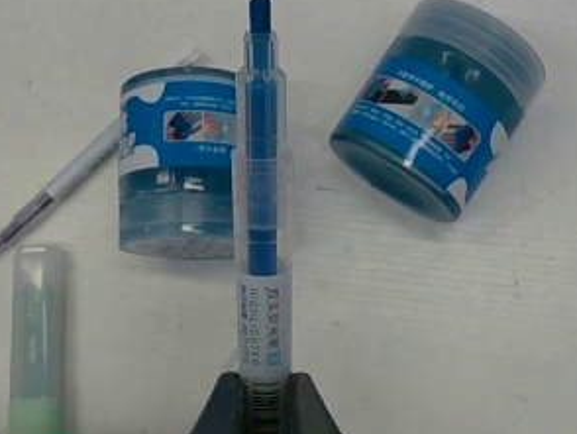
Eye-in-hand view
The distance between the lens and point (x=548, y=395) is 0.339 meters.
As the crow flies, point (x=326, y=16) to point (x=73, y=397) is 0.219 meters.
Measured from the camera, the farther of point (x=326, y=16) and point (x=411, y=169) is point (x=326, y=16).
The camera is separated from point (x=73, y=397) by 0.360 meters.
Going straight from point (x=122, y=36) to point (x=411, y=169) covers 0.172 meters.
In camera coordinates, point (x=122, y=36) has a depth of 0.390 meters.
The distance from the camera to point (x=332, y=24) is 0.379 meters.
The distance between the lens and point (x=201, y=370) is 0.356 meters.
